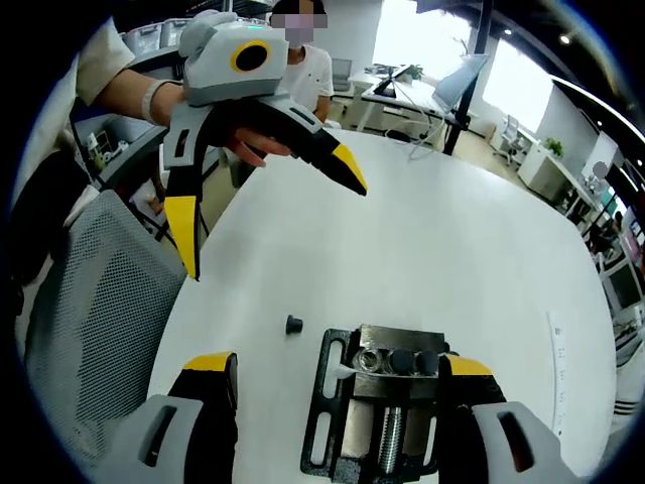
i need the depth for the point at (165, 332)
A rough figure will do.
Approximately 18 centimetres.
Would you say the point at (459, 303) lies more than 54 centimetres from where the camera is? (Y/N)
N.
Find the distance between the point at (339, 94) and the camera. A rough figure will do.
Approximately 292 centimetres.
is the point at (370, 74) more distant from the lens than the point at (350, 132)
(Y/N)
Y.
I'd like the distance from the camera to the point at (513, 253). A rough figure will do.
Approximately 29 centimetres.
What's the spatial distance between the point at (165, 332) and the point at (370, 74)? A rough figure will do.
Approximately 318 centimetres.
